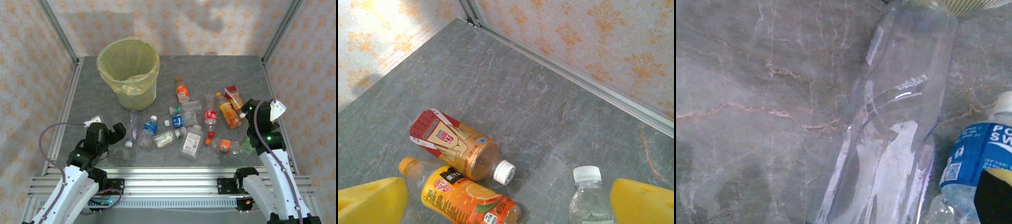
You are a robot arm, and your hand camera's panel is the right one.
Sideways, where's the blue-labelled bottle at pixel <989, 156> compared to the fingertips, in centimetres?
10.7 right
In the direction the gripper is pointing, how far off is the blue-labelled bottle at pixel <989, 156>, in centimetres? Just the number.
8.7
